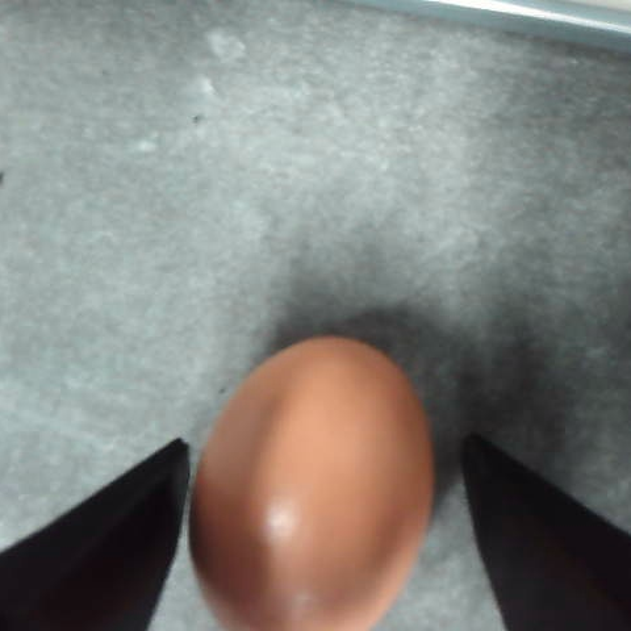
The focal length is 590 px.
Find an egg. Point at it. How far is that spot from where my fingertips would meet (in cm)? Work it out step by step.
Where the fingertips would meet: pixel (328, 456), depth: about 12.3 cm
Egg: pixel (310, 502), depth: about 9.4 cm
Ahead = object depth - fingertip depth = 9.4 - 12.3 = -2.9 cm
Right of the fingertips: about -0.3 cm
Down from the fingertips: about 0.0 cm
Total distance = sqrt(ahead^2 + right^2 + down^2) = sqrt((-2.9)^2 + (-0.3)^2 + 0.0^2) = 2.9 cm
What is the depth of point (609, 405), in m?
0.119
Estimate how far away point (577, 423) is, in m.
0.120
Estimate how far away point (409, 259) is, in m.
0.130
